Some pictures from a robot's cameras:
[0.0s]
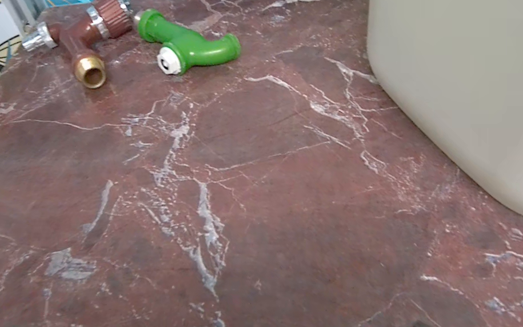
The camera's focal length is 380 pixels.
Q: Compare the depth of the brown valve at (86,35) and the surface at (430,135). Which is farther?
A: The farther one is the brown valve at (86,35).
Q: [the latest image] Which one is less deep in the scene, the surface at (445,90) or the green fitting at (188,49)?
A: I'd say the surface at (445,90).
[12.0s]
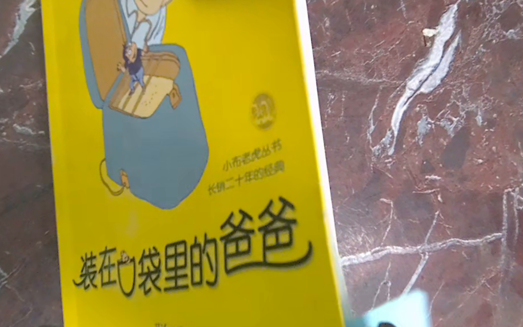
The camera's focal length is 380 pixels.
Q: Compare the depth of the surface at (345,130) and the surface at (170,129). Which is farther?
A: The surface at (345,130).
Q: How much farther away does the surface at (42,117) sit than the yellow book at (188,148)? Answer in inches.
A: Something like 2.6 in.
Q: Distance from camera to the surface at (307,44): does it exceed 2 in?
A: Yes.
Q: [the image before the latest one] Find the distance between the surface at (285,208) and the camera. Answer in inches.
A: It's about 9.3 in away.
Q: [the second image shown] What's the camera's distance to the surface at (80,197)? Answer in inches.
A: Its depth is about 6.6 in.
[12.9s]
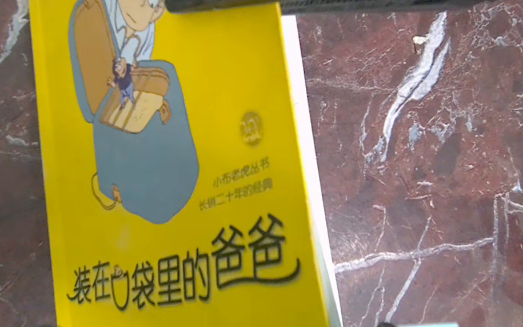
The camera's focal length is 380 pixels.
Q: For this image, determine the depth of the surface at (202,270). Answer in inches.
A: I'd estimate 4.6 in.
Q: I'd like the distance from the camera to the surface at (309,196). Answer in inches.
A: Approximately 3.6 in.
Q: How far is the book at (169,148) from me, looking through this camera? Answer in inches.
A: 5.0 in.
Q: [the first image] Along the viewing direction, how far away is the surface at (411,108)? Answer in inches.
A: Approximately 10.0 in.
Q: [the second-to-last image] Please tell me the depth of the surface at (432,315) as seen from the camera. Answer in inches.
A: Roughly 9.8 in from the viewpoint.
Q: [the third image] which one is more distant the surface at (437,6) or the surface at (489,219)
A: The surface at (489,219) sits farther back.
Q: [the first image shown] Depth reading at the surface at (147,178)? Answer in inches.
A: The surface at (147,178) sits about 10.0 in away.
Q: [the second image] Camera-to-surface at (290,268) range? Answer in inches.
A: Looks like 4.0 in.
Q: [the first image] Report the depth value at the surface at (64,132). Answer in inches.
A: Roughly 11.3 in.
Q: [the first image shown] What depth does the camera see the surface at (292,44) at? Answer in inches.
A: That's 12.9 in.
